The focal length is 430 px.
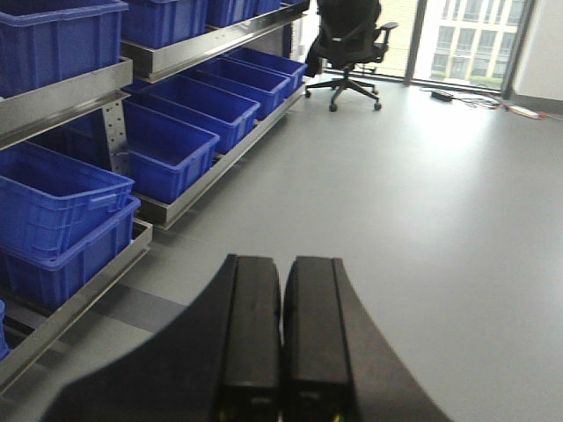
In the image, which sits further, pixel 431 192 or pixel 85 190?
pixel 431 192

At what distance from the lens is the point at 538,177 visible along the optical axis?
2.313 m

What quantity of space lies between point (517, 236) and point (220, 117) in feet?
4.792

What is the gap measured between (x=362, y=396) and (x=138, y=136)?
1930 millimetres

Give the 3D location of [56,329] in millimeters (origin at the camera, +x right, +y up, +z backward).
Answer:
(-553, -355, -1130)

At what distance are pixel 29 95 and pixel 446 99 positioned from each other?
317.3cm

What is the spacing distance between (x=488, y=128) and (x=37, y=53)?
2.780 metres

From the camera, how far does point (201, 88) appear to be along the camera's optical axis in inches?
86.97

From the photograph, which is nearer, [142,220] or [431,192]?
[142,220]

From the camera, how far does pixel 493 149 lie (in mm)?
2611

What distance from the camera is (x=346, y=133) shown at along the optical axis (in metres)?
2.780

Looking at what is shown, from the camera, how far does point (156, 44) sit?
1.360 m

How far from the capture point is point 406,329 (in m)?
1.357

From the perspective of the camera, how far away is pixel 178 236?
5.749 feet

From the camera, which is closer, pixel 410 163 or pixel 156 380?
pixel 156 380

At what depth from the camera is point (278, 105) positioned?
2.550 meters

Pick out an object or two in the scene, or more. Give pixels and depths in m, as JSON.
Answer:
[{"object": "shelf", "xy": [210, 44], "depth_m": 1.658}]

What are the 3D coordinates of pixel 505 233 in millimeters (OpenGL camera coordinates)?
(984, -175, -1835)
